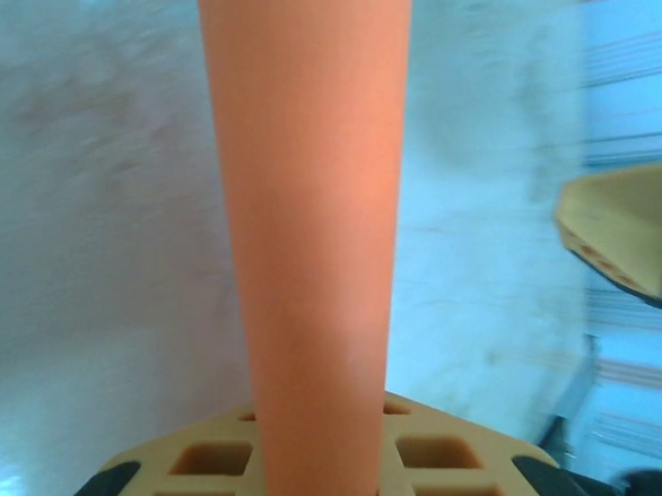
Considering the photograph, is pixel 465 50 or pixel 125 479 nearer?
pixel 125 479

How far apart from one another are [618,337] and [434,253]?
508mm

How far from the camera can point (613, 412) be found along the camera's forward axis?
0.656m

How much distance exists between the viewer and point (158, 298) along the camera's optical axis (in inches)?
5.36

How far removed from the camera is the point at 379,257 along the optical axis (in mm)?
45

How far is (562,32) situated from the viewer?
1.568ft

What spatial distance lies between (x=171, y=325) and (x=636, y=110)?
62.6 centimetres

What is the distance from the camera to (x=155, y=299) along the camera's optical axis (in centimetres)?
13.6

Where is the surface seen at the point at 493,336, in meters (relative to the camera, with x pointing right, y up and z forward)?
(0.127, -0.069, 0.348)

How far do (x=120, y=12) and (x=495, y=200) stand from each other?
0.292 metres

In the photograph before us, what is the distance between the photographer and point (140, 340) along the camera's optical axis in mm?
132

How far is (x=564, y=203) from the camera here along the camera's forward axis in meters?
0.172

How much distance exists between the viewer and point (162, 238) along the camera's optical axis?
5.38 inches

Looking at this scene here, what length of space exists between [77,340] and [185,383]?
39 millimetres

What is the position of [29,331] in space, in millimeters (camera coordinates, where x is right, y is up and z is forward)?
(-77, -21, 110)

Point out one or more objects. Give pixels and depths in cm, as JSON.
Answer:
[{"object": "sheet", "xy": [312, 238], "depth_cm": 4.1}]

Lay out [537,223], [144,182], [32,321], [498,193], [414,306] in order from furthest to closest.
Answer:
[537,223] → [498,193] → [414,306] → [144,182] → [32,321]

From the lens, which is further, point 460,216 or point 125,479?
point 460,216
